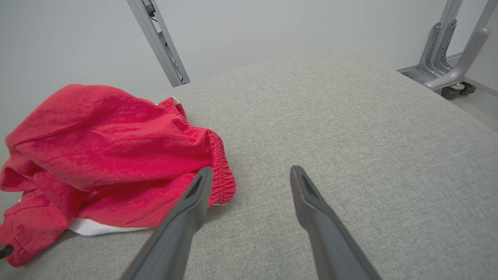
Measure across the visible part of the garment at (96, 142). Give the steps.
Physical size ≈ 12.2 cm
Edges: (79, 84), (122, 227)
Size in pixels = sqrt((122 - 79)^2 + (227 - 84)^2) = 149 px
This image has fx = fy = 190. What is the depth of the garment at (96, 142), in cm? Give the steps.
Distance = focal length * physical size / size in pixels = 190 * 12.2 / 149 = 15.6 cm
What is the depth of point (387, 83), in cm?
27.2
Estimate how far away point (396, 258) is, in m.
0.127
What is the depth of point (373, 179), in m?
0.171
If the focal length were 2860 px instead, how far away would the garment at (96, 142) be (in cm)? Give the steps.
Distance = focal length * physical size / size in pixels = 2860 * 12.2 / 149 = 234.2 cm
